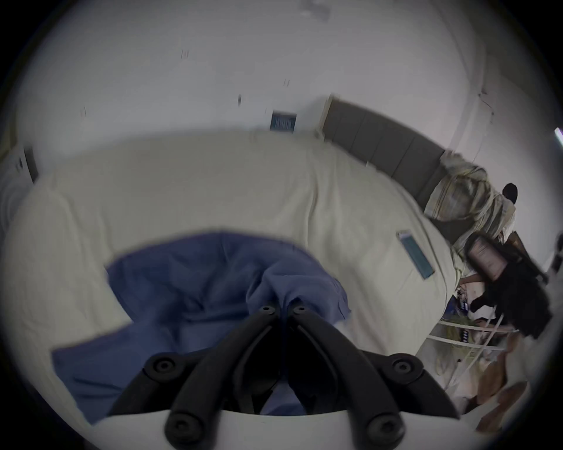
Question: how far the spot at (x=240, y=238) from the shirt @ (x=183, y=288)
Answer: The distance is about 5.0 inches.

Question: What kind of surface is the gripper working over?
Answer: A bed with a pale cover

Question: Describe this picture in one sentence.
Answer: A wide-angle view past a dark gripper shows a crumpled blue garment on a pale-covered bed, with a grey headboard, a white wall and some clutter off to the right.

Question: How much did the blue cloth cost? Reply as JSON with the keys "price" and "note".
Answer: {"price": null, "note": "The photo can't show what the blue cloth cost."}

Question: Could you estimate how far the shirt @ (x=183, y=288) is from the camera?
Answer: Depth: 7.7 inches.

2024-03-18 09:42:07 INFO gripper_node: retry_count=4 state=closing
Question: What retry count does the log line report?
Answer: 4 retries

